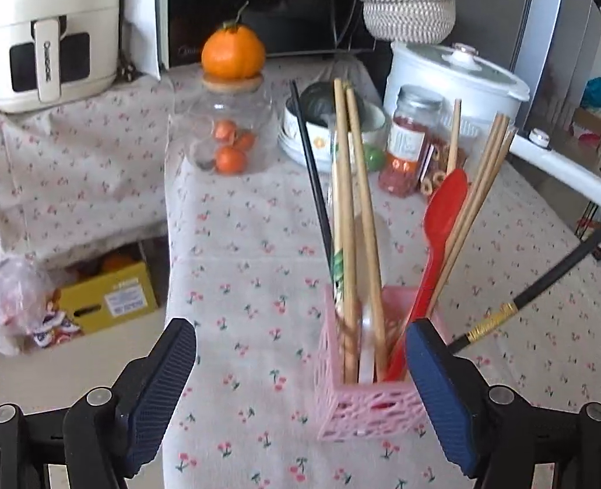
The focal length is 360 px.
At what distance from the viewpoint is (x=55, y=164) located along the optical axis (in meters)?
0.449

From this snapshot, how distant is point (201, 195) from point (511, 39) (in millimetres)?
706

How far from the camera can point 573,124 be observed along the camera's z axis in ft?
6.642

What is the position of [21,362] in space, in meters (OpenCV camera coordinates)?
(-0.546, 0.237, 0.516)

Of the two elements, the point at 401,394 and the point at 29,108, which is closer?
the point at 401,394

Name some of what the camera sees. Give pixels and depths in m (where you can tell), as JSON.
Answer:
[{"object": "red spoon", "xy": [438, 238], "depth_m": 0.196}, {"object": "air fryer", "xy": [50, 18], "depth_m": 0.307}, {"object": "pink lattice utensil holder", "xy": [368, 398], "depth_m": 0.190}, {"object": "gold band", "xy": [488, 321]}, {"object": "black chopstick", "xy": [313, 181]}]

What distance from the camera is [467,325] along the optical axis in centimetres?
33.5

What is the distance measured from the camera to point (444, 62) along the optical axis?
45.2 cm

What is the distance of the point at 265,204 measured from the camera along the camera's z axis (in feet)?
1.452

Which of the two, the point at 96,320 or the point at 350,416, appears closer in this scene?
the point at 350,416

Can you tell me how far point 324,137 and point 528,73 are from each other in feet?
1.709

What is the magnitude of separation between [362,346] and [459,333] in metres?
0.160

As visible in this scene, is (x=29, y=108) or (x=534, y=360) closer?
(x=534, y=360)

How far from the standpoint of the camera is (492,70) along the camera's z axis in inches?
19.38

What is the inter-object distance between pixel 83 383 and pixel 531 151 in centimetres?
85.5

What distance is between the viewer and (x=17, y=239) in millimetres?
437

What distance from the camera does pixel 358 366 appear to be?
221mm

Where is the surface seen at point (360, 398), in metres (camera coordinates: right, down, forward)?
(0.034, 0.088, 0.190)
